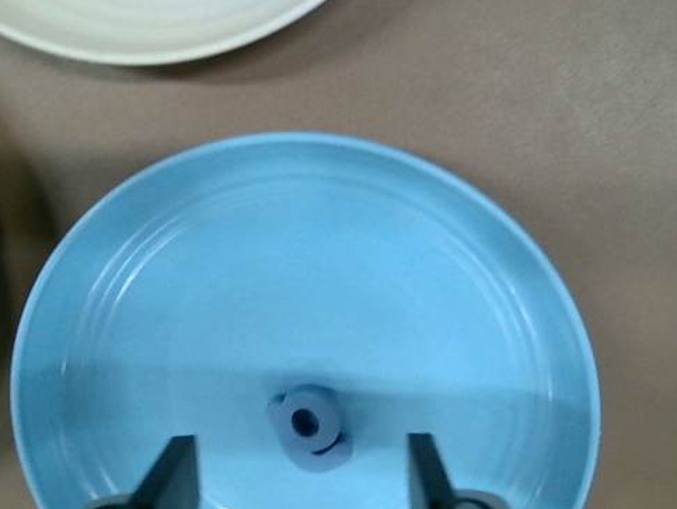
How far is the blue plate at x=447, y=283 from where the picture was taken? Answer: 19 centimeters
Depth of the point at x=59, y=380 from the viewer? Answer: 19 centimeters
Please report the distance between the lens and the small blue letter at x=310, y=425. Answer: 20 centimeters
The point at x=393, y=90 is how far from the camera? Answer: 19 centimeters
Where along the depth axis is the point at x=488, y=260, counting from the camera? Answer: 18 centimeters
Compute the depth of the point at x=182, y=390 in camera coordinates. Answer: 21 centimeters
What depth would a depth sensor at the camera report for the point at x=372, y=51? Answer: 18 centimeters
